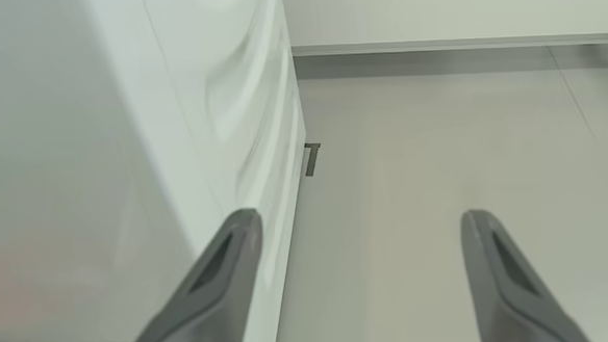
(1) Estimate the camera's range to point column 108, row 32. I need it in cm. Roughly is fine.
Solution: Close to 26 cm.
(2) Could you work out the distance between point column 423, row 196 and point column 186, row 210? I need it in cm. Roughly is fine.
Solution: Roughly 44 cm.
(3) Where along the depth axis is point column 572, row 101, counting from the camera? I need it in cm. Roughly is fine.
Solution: About 84 cm from the camera.
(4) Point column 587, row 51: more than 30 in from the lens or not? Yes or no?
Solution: Yes
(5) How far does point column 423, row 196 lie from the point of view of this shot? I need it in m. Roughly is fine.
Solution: Roughly 0.70 m.
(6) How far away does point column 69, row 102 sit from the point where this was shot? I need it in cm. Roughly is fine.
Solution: Depth: 27 cm.
